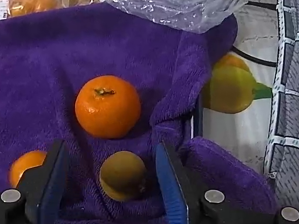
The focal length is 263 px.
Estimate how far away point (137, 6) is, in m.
0.225
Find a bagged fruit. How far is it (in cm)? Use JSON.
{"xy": [22, 3], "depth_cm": 33.1}
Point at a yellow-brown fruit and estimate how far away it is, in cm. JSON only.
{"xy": [122, 175], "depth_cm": 13.1}
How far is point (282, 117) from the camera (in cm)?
13.4
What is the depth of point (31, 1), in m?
0.333
